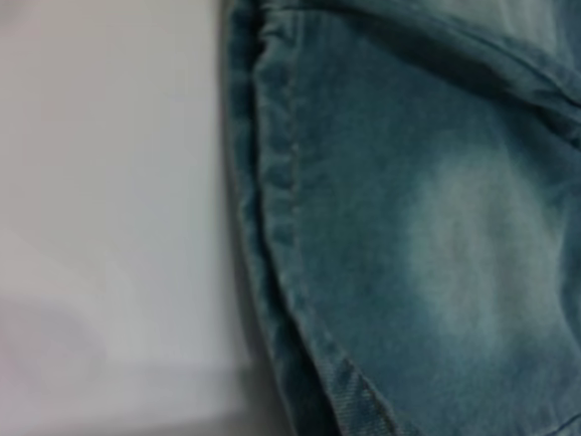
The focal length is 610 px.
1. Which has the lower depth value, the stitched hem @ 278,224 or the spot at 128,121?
Looks like the spot at 128,121.
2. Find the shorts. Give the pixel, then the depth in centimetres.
439,234, 24.6 cm
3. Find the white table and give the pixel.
98,193
